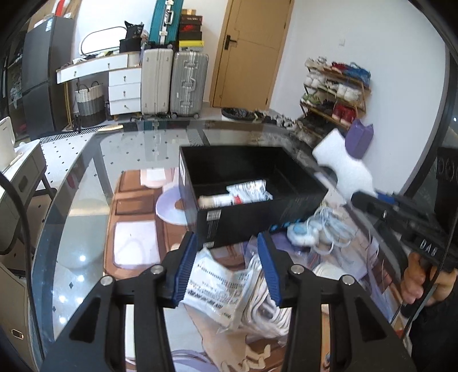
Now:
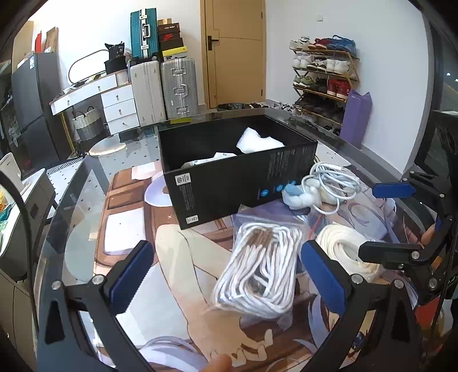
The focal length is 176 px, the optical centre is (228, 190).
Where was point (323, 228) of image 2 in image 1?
[317, 266]
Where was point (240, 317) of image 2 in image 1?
[246, 335]
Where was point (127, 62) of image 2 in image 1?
[142, 45]
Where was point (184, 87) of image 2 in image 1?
[192, 81]
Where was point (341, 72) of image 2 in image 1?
[350, 100]
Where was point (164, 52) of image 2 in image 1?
[180, 42]
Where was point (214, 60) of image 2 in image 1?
[228, 60]
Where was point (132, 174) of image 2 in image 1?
[141, 179]
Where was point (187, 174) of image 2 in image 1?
[219, 212]
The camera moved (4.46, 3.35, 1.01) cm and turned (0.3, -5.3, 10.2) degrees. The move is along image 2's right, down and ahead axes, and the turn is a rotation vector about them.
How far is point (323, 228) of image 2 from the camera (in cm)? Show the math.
Same point in image 1: (317, 266)
Lens distortion: too large to triangulate
Estimated depth: about 16.8 cm
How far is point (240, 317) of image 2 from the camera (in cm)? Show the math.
Same point in image 1: (246, 335)
Lens distortion: too large to triangulate
Estimated depth: about 11.4 cm
